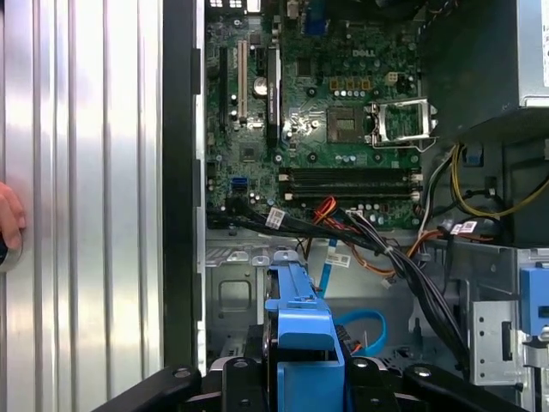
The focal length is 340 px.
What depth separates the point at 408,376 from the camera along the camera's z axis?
0.107 meters

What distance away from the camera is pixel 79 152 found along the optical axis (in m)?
0.391

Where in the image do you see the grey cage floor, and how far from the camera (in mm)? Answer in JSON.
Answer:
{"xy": [230, 293], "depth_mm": 392}

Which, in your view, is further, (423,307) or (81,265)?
(81,265)

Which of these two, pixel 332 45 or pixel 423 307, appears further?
pixel 332 45

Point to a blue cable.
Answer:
[383,329]

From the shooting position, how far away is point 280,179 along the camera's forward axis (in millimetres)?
366

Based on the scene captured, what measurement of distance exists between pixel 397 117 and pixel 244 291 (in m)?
0.267

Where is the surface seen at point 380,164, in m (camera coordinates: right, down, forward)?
(0.124, -0.052, 0.390)

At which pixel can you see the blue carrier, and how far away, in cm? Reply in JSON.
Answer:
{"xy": [300, 316], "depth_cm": 11.7}

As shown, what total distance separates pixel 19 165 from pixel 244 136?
0.859ft

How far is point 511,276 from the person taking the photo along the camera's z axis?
0.251 m

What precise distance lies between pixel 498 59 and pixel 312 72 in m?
0.183

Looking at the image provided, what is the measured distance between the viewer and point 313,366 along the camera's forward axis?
0.107 m

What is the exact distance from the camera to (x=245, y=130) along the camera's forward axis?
1.257 ft

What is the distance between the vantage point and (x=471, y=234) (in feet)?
1.093

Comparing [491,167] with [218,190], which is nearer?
[218,190]

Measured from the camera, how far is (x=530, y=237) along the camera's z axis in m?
0.369

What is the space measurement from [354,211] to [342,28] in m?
0.212

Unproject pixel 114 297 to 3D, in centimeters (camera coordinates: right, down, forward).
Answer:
(-18.2, 10.1, 39.1)
